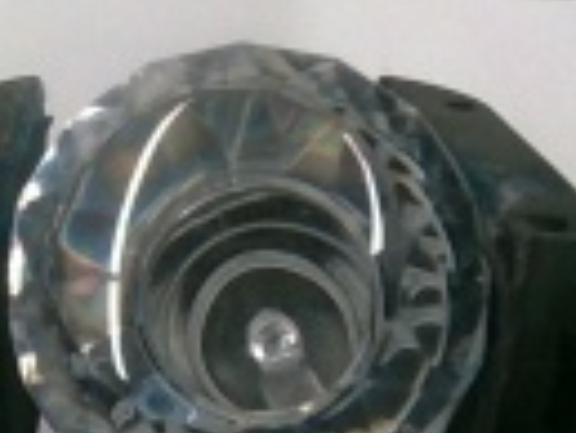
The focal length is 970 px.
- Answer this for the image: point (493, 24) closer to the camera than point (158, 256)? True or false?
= False.
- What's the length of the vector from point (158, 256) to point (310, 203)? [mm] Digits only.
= 15
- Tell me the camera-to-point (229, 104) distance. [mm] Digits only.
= 90
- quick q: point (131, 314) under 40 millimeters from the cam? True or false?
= False.
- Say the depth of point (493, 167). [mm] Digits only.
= 93
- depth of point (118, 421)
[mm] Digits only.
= 79
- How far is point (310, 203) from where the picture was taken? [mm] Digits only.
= 89
